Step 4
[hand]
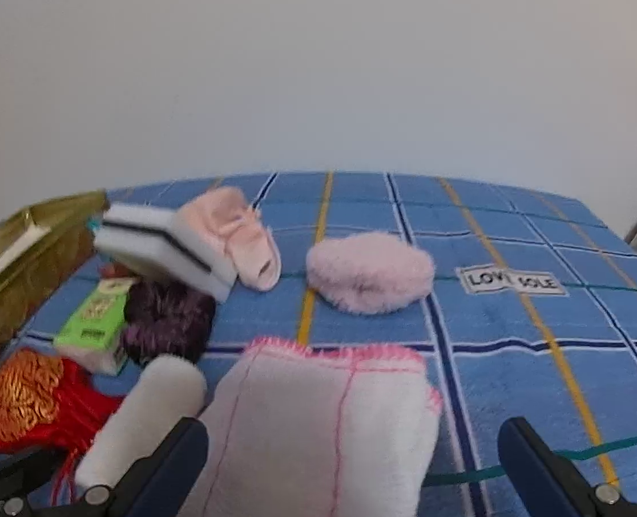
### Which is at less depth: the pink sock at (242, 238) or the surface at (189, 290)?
The surface at (189, 290)

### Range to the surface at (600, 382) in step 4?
About 6.4 inches

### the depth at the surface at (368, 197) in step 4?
About 16.0 inches

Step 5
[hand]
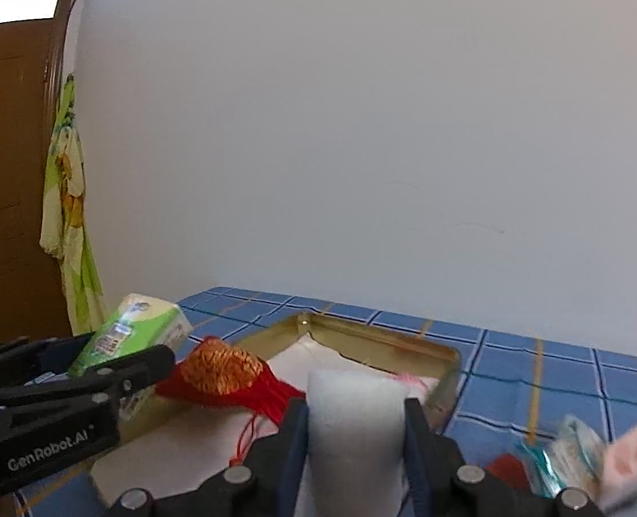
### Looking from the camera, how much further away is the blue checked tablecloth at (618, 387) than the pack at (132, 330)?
About 2.9 inches

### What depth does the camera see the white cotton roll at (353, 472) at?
About 3.6 inches

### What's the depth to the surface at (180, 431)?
About 9.1 inches

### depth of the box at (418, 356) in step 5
About 12.1 inches

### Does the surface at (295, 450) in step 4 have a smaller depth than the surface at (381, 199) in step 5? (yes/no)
Yes

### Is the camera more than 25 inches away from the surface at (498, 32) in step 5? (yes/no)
No

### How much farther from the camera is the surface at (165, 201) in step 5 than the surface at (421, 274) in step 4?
20.1 inches

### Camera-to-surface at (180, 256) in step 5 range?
About 29.2 inches

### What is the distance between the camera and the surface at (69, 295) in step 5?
About 38.4 inches

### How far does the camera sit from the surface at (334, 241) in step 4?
About 9.7 inches

